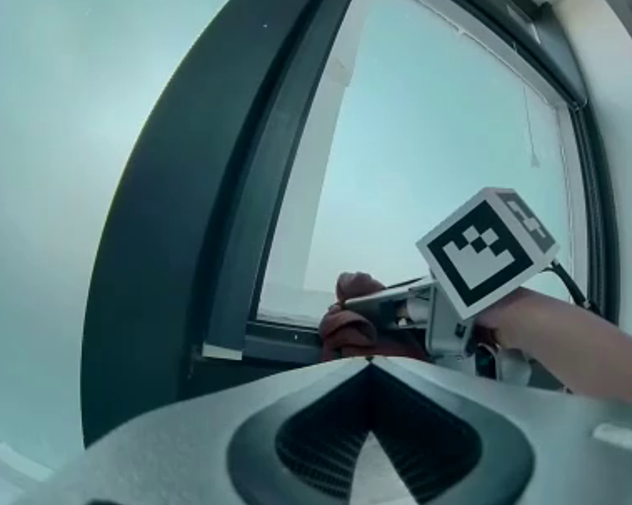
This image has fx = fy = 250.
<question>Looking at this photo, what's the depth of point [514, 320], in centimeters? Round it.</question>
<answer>roughly 14 centimeters</answer>
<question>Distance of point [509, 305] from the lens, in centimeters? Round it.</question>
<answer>roughly 14 centimeters</answer>
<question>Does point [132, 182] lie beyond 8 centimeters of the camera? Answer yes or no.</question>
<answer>yes</answer>
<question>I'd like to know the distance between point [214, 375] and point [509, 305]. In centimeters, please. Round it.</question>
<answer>roughly 24 centimeters</answer>
